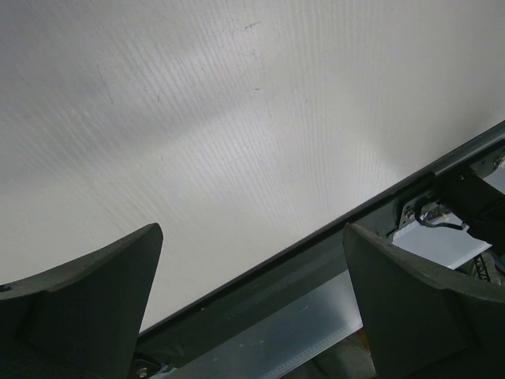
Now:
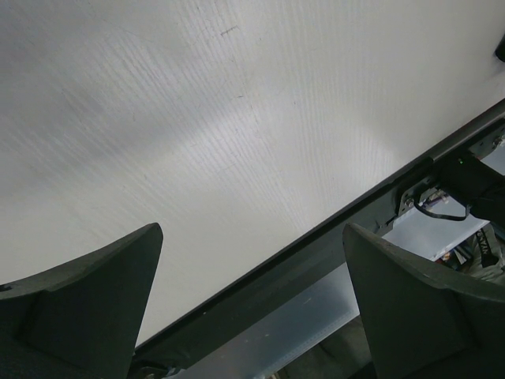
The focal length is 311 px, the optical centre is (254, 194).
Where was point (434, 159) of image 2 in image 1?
[436, 174]
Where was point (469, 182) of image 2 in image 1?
[470, 198]
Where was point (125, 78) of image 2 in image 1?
[154, 60]
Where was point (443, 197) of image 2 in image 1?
[443, 214]
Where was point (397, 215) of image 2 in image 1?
[397, 227]
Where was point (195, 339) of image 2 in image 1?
[190, 336]
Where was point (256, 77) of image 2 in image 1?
[273, 72]
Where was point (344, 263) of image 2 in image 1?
[344, 269]
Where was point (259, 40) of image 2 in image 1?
[279, 37]
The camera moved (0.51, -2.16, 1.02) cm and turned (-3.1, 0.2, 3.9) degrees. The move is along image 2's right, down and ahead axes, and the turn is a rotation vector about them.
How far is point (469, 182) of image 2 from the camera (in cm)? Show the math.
Match in image 1: (470, 198)
Lens distortion: small
With the camera's turn undone = (470, 198) rotated by (3.1, -0.2, -3.9) degrees = (468, 167)
Shift in y = 167 − 182 = -15 px
Pixels from centre = 167 − 194 = -27 px
Depth = (focal length × move down − pixels from centre × move ahead) ÷ shift = (311 × (-2.16) − (-27) × 1.02) ÷ (-15) = (-671.76 − (-27.54)) ÷ (-15) = -644.22 ÷ (-15) = 42.9 cm
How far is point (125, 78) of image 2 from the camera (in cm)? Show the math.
Match in image 1: (154, 60)
Lens distortion: small
With the camera's turn undone = (154, 60) rotated by (3.1, -0.2, -3.9) degrees = (141, 47)
Shift in y = 47 − 78 = -31 px
Pixels from centre = 47 − 194 = -147 px
Depth = (focal length × move down − pixels from centre × move ahead) ÷ shift = (311 × (-2.16) − (-147) × 1.02) ÷ (-31) = (-671.76 − (-149.94)) ÷ (-31) = -521.82 ÷ (-31) = 16.8 cm
